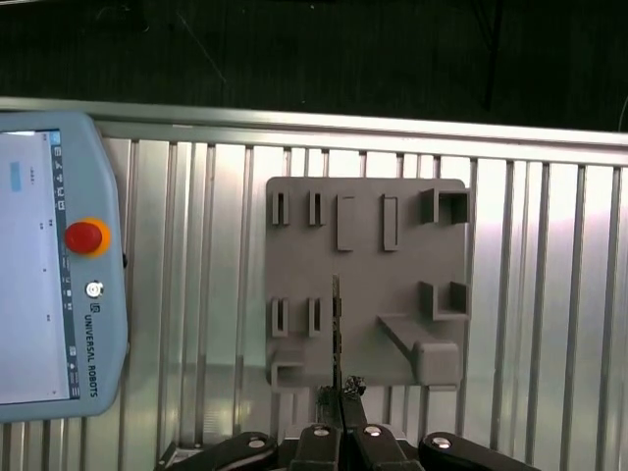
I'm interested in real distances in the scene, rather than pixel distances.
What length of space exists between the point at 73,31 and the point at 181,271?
1194mm

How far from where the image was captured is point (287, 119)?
0.402 metres

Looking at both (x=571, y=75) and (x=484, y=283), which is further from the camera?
(x=571, y=75)

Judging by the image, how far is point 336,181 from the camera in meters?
0.400

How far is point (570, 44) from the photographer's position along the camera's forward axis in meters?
1.230

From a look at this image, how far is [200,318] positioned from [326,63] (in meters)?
1.026

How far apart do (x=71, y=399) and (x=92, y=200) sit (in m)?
0.192

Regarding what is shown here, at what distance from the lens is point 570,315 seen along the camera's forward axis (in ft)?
1.362

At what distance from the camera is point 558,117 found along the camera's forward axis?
4.012ft

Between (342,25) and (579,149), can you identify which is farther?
(342,25)

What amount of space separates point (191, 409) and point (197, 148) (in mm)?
274

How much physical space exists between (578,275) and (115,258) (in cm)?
47.7

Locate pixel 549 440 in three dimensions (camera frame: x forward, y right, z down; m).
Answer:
(0.417, 0.255, 0.218)

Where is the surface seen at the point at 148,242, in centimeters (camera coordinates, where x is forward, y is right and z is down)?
(40.0, -17.1, 0.3)

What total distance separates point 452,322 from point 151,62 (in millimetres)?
1197

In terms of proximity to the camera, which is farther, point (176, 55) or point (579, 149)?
point (176, 55)

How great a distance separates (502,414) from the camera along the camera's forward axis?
415 mm

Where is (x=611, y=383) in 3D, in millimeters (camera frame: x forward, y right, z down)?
(418, 324, 156)

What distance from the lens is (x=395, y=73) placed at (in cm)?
120.7

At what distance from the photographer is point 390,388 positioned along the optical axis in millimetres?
411

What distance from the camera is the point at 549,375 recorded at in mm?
415
